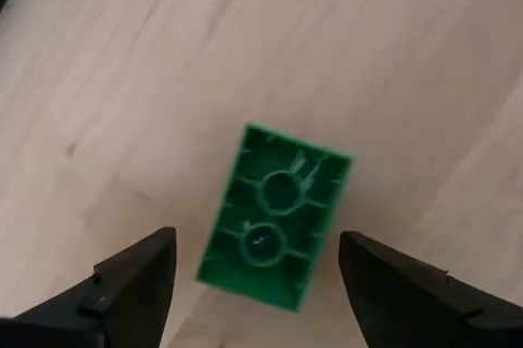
For a straight-on approach to the single green studded plastic brick seen at (276,217), shift the end effector 0.6cm right and 0.7cm up.
Along the gripper's pointing direction, the single green studded plastic brick seen at (276,217) lies ahead of the fingertips by 1.0cm.
